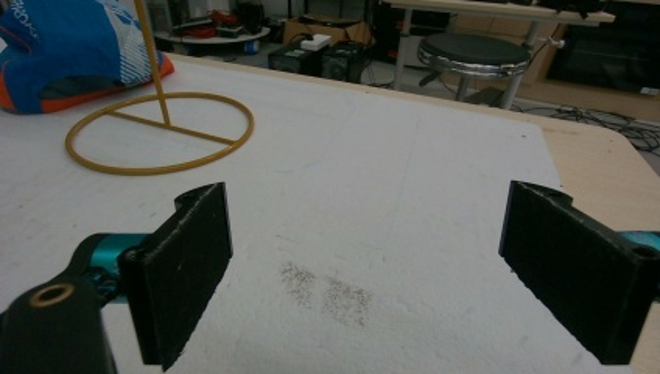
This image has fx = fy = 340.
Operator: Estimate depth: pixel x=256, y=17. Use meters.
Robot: It's roughly 2.982 m from the lens.
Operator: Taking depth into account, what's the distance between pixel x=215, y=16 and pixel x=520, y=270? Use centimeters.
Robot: I'd say 309.7 cm.
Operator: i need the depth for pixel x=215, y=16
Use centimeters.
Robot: It's 269.1 cm away.
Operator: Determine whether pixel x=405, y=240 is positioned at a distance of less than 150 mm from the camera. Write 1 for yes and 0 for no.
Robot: 0
